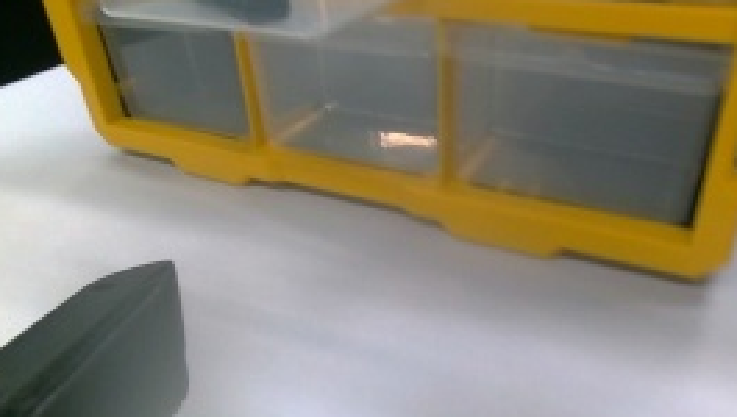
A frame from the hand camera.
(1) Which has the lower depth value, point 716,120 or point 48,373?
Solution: Point 48,373
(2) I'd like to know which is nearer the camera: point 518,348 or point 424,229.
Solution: Point 518,348
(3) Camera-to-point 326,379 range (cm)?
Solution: 23.2 cm
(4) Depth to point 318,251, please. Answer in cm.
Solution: 30.8 cm
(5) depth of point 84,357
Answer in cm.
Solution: 6.9 cm
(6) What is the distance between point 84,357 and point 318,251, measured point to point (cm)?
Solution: 23.9 cm
